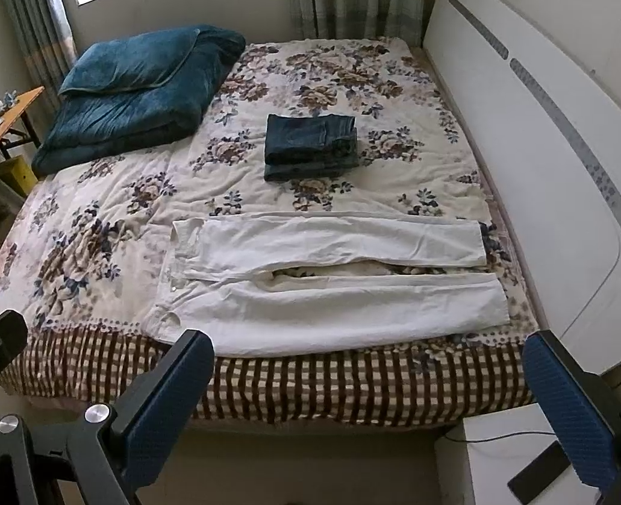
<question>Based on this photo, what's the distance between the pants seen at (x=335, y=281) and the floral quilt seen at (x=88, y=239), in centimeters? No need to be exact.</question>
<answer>80 cm.</answer>
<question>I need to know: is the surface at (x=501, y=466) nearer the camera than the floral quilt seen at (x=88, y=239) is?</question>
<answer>Yep.</answer>
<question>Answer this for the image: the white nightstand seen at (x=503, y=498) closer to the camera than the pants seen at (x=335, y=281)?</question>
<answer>Yep.</answer>
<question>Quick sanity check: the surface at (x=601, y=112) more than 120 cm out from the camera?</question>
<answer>Nope.</answer>
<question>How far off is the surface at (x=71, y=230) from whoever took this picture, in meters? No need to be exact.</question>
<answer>1.08 m.</answer>
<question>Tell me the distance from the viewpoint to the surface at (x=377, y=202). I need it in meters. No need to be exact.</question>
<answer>1.02 m.</answer>
